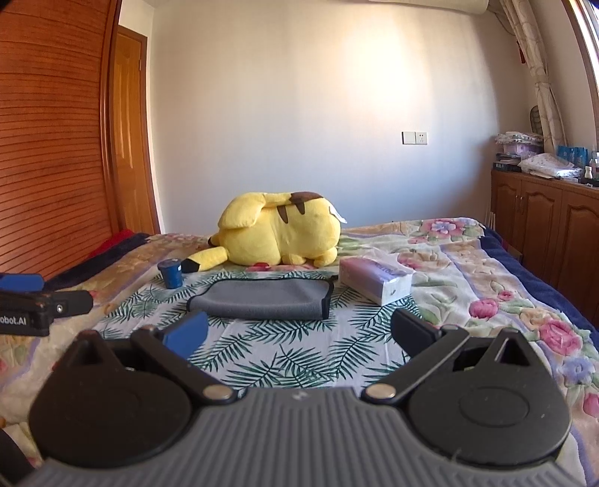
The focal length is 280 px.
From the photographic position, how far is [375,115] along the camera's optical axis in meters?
1.568

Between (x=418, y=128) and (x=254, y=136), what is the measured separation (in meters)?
1.063

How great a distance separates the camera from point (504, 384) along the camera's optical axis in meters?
0.048

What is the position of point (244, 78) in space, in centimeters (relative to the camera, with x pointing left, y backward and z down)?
(38.3, -159.6, -112.0)

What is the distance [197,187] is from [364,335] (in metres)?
1.757

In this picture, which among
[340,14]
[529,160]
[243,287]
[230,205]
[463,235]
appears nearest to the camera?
[243,287]

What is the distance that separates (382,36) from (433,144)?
811mm

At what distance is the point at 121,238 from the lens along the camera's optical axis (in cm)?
94.9

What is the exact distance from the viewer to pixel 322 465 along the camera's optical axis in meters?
0.036

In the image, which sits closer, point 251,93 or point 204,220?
point 251,93

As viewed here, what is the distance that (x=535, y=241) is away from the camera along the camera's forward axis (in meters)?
1.080

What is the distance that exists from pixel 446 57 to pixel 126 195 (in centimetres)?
235.0

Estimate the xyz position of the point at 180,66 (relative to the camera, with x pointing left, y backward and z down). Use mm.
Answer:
(901, -1602, -1324)

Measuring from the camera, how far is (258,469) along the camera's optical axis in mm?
35

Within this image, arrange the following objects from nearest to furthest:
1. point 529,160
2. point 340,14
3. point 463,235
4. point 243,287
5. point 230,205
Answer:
point 243,287, point 230,205, point 463,235, point 529,160, point 340,14

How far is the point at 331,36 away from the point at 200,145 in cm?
117.9

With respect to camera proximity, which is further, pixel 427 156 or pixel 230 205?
pixel 427 156

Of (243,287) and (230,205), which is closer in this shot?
(243,287)

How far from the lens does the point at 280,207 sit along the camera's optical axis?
0.832 m

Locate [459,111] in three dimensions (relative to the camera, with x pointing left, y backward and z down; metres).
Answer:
(-1.036, -1.452, -0.876)

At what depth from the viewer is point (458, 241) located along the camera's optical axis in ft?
2.809

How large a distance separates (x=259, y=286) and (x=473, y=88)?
6.088 ft

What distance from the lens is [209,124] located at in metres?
1.719
